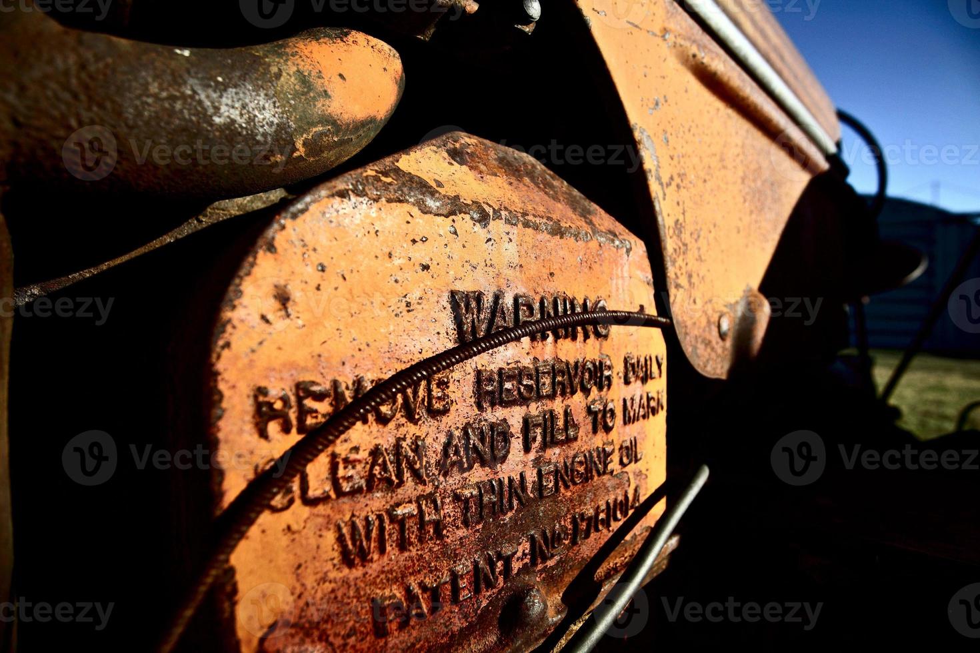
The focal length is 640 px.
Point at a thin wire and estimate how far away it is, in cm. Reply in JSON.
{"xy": [877, 160], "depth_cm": 90.4}
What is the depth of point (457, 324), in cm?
30.6
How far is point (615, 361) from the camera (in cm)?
38.2
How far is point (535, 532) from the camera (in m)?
0.340
